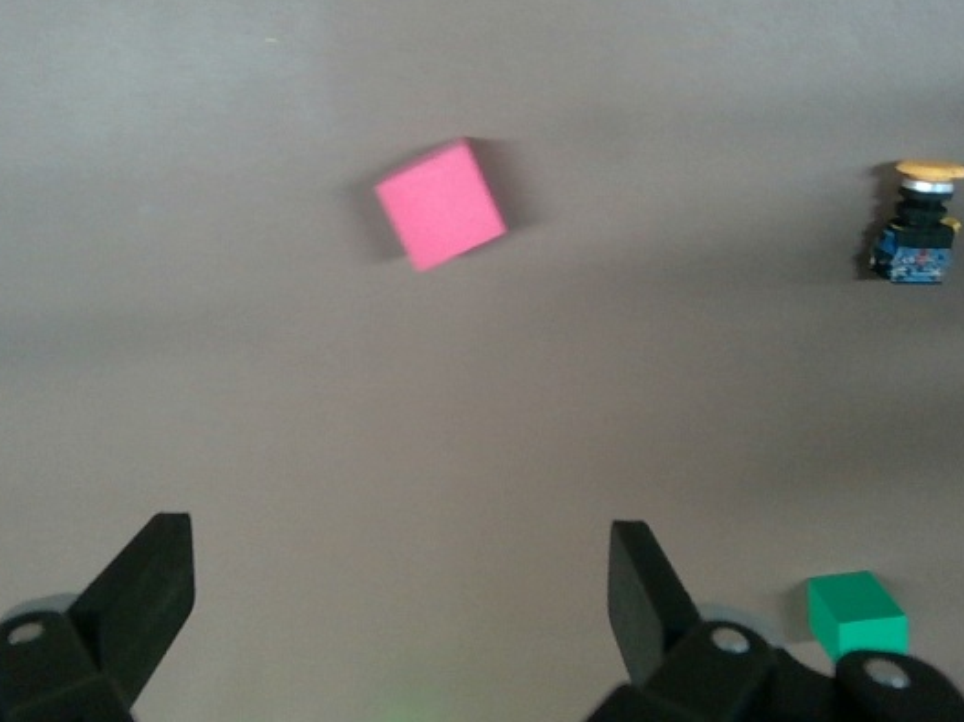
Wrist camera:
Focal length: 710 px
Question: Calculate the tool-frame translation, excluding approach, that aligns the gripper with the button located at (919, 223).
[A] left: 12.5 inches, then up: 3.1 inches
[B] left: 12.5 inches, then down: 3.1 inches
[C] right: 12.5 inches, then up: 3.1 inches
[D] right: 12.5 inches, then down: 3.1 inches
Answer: [C] right: 12.5 inches, then up: 3.1 inches

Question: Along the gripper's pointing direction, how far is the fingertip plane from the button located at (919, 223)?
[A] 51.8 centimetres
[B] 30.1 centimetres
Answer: [B] 30.1 centimetres

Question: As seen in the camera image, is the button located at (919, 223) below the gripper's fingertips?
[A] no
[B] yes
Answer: [A] no

